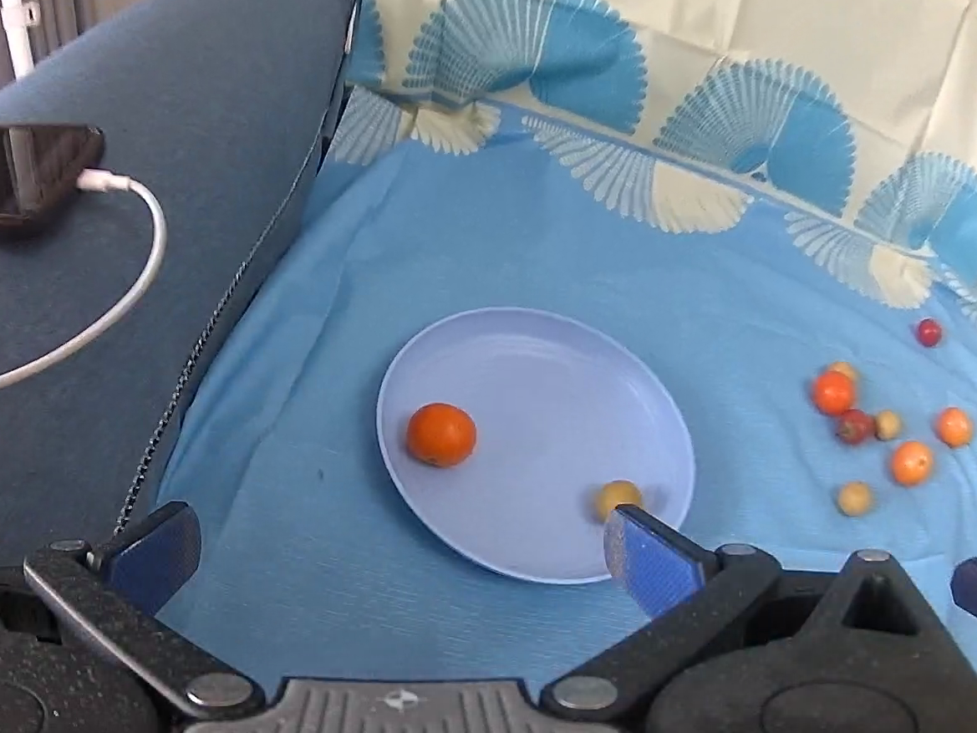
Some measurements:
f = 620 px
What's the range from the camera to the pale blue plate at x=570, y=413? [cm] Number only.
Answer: 38.0
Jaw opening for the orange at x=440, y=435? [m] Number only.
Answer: 0.038
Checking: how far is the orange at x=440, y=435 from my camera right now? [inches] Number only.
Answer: 13.0
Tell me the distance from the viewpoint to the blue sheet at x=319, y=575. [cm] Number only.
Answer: 29.5
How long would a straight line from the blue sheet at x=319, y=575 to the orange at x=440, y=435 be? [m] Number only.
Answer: 0.097
